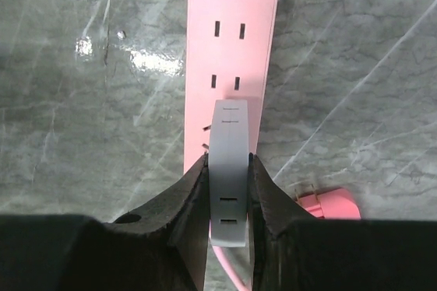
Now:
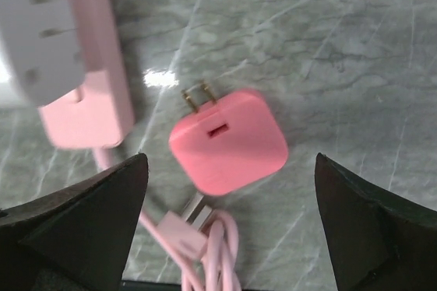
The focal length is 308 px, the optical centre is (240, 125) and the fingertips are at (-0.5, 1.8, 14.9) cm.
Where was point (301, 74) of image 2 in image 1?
[386, 182]
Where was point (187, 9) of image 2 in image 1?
[311, 129]
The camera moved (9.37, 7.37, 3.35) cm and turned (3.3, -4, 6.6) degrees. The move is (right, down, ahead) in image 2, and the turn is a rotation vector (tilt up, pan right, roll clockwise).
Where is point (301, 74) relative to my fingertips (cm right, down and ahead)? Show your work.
In image 1: (386, 182)
Lens distortion: small
Without the rotation = (386, 182) rotated by (-3.3, 4, -6.6) degrees = (422, 184)
Disparity in x = 422 - 301 = 121 px
Pixels from centre = 422 - 240 = 182 px
Depth = (focal length * move right - pixels from centre * move ahead) / disparity = (308 * 9.37 - 182 * 3.35) / 121 = (2885.96 - 609.7) / 121 = 2276.26 / 121 = 18.8 cm
Right of the camera = (x - centre x) * depth / focal length = (301 - 240) * 18.8 / 308 = 3.7 cm
Down from the camera = (y - centre y) * depth / focal length = (74 - 125) * 18.8 / 308 = -3.1 cm
Offset = (right, down, depth) - fingertips = (3.7, -3.1, 18.8) - (-0.5, 1.8, 14.9) = (4.2, -4.9, 3.9) cm
Between the fingers? no
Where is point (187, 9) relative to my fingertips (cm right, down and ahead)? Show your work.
In image 1: (311, 129)
Lens distortion: small
Without the rotation = (311, 129) rotated by (-3.3, 4, -6.6) degrees = (335, 137)
Disparity in x = 335 - 187 = 148 px
Pixels from centre = 335 - 240 = 95 px
Depth = (focal length * move right - pixels from centre * move ahead) / disparity = (308 * 9.37 - 95 * 3.35) / 148 = (2885.96 - 318.25) / 148 = 2567.71 / 148 = 17.3 cm
Right of the camera = (x - centre x) * depth / focal length = (187 - 240) * 17.3 / 308 = -3.0 cm
Down from the camera = (y - centre y) * depth / focal length = (9 - 125) * 17.3 / 308 = -6.5 cm
Offset = (right, down, depth) - fingertips = (-3.0, -6.5, 17.3) - (-0.5, 1.8, 14.9) = (-2.5, -8.3, 2.4) cm
Between the fingers? no
